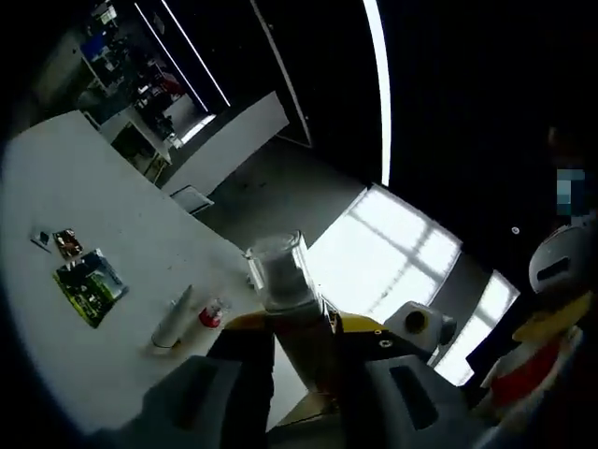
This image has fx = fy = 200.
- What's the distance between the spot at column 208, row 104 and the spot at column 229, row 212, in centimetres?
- 372.6 cm
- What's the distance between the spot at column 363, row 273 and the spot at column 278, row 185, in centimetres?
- 203.9 cm
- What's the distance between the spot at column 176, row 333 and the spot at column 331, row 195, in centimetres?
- 298.3 cm
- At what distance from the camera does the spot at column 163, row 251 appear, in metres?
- 0.526 m
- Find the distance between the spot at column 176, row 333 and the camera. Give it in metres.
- 0.226 m
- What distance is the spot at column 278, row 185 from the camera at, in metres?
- 3.408 m
